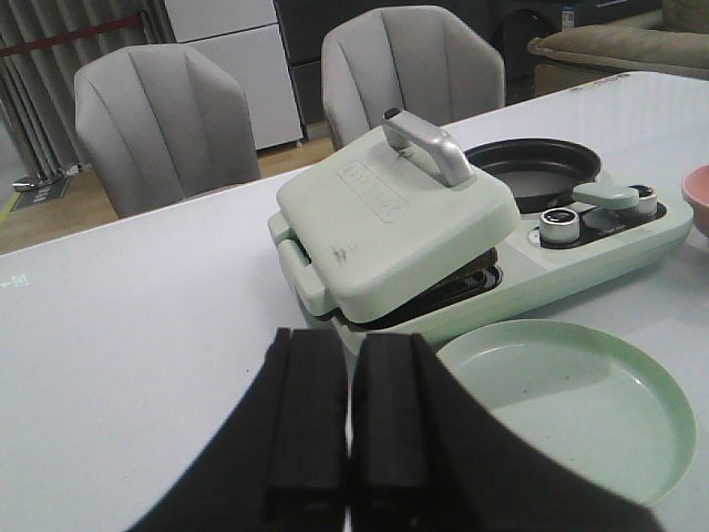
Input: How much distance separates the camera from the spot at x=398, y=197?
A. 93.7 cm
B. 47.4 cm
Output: B
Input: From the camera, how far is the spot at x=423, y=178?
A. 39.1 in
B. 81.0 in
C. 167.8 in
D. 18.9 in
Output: D
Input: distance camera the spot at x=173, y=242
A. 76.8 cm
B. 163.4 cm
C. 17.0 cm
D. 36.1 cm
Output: A
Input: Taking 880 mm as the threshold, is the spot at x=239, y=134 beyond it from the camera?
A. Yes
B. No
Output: A
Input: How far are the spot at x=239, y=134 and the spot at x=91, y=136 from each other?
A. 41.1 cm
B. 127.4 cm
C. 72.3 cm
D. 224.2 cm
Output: A
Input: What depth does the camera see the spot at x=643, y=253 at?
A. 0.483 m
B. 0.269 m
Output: A
